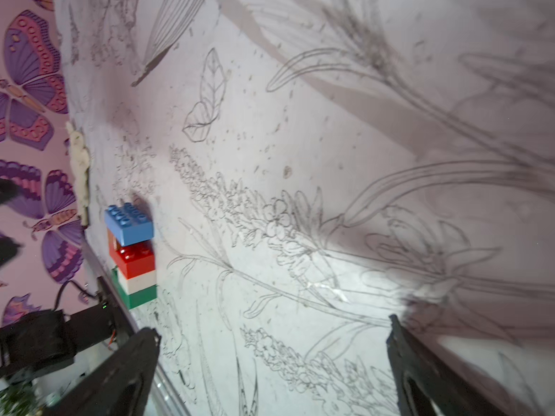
1. What's nearer the camera in this picture, pixel 89,277 or pixel 246,175?
pixel 246,175
2. Of pixel 283,374 and pixel 435,383, is the latter farther from the camera? Yes or no?
no
3. Range to pixel 259,90? Report lengths in inches. Round it.
5 inches
